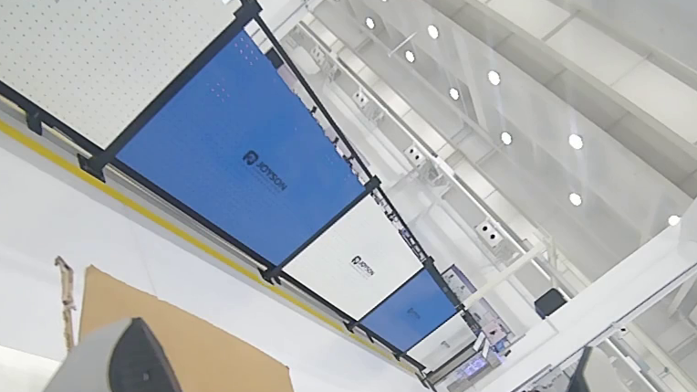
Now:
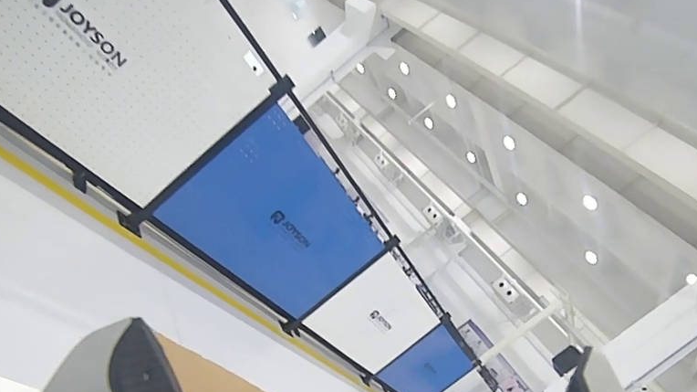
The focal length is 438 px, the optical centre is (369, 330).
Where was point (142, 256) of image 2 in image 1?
[108, 202]
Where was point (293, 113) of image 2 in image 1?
[265, 46]
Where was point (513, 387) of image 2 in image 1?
[495, 331]
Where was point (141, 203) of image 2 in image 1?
[103, 144]
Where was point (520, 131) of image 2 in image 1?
[505, 64]
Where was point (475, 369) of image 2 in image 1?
[459, 314]
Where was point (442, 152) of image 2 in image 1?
[423, 88]
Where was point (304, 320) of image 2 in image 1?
[284, 267]
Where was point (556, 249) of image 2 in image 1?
[540, 191]
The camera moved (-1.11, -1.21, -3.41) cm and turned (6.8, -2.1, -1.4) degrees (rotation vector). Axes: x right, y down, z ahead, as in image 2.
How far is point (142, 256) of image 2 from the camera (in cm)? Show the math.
Match in image 1: (108, 202)
Lens distortion: too large to triangulate
Depth by eye ≈ 229.8 cm
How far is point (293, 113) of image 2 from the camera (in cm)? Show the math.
Match in image 1: (265, 46)
Lens distortion: too large to triangulate
Depth by eye ≈ 241.4 cm
